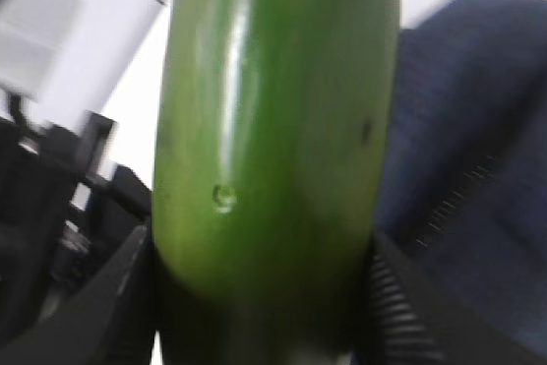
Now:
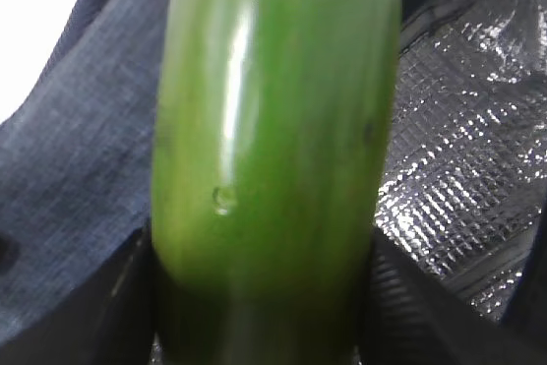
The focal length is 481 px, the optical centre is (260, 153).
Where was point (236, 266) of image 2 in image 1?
moved
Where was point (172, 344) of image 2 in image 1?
on the gripper
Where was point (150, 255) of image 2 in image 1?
on the gripper
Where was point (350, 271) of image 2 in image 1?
on the gripper
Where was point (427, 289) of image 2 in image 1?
on the gripper
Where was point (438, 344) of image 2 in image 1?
on the gripper
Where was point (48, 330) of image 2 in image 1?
on the gripper
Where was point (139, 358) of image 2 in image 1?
on the gripper
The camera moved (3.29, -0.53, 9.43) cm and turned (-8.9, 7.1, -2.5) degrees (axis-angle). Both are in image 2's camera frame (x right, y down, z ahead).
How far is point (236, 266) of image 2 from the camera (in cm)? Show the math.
Match in image 1: it moved, so can't triangulate
Estimated depth ≈ 8.5 cm
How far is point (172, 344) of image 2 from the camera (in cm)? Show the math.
Match in image 1: it moves with the camera, so can't triangulate
Estimated depth ≈ 9.9 cm
